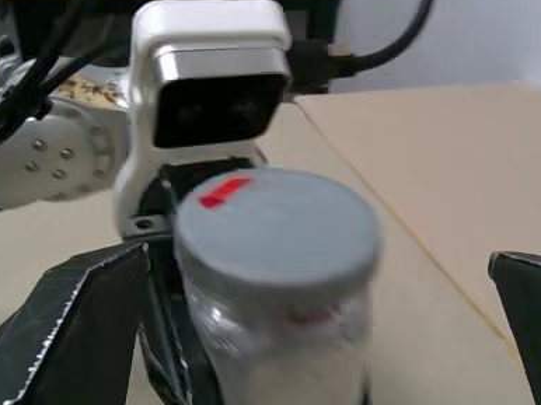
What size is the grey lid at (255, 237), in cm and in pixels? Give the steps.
True span ~ 4.4 cm
Edge pixels: (175, 237), (379, 237)
Span in the image = 379 - 175 = 204 px
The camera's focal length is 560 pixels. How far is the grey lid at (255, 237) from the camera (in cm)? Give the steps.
Distance = focal length * true span / span in the image = 560 * 4.4 / 204 = 12.1 cm
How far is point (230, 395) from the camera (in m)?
0.127
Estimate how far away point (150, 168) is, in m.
0.198
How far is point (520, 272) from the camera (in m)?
0.093
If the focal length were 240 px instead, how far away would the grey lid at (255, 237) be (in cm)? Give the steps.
Distance = focal length * true span / span in the image = 240 * 4.4 / 204 = 5.2 cm
